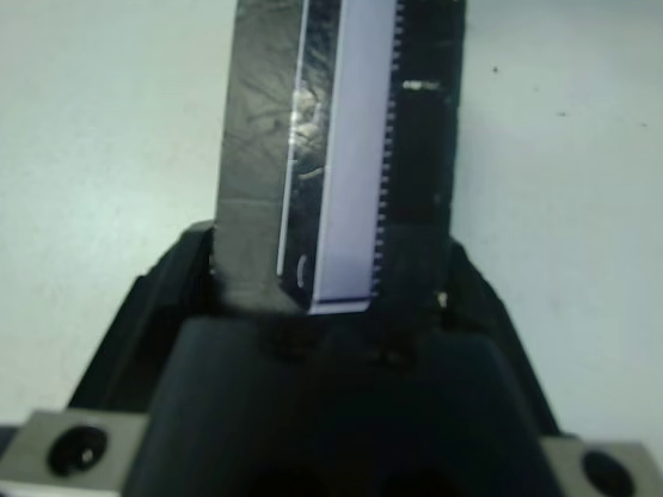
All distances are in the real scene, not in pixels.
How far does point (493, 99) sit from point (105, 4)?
0.453ft

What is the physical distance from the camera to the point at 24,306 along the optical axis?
0.088 meters

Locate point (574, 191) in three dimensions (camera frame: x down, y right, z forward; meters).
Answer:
(-0.020, 0.084, 0.127)

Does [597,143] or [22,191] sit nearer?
[22,191]

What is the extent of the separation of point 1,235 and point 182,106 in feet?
0.206

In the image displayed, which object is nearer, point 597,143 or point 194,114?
point 194,114

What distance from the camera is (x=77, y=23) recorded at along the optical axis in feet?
0.369

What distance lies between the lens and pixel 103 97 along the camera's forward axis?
10.7 centimetres

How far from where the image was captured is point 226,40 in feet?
0.394

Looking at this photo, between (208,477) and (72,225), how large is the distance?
0.290ft

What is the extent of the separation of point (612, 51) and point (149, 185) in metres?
0.185

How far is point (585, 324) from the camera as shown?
0.115 meters

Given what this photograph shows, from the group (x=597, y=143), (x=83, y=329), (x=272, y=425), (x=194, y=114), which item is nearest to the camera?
(x=272, y=425)

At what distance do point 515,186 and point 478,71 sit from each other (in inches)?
1.82

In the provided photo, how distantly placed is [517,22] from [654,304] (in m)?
0.116

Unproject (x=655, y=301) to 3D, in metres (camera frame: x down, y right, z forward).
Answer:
(0.018, 0.109, 0.122)

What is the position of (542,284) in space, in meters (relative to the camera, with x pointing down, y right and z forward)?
(0.012, 0.068, 0.116)

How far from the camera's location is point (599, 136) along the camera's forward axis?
136 mm

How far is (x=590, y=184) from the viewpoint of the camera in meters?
0.130

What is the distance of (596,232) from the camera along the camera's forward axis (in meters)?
0.125

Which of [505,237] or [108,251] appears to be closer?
[108,251]

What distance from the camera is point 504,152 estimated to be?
127 millimetres

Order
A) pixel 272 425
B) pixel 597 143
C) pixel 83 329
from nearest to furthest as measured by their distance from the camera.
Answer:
pixel 272 425
pixel 83 329
pixel 597 143
